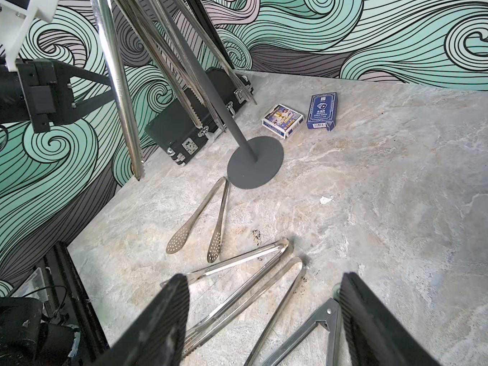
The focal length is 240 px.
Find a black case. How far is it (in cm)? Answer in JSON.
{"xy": [172, 130], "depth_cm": 67.9}
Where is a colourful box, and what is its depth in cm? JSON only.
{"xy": [282, 118], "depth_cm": 60.5}
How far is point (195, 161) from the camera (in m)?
0.665
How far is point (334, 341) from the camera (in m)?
0.309
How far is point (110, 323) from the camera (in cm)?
46.2
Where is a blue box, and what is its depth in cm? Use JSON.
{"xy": [323, 102], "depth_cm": 58.8}
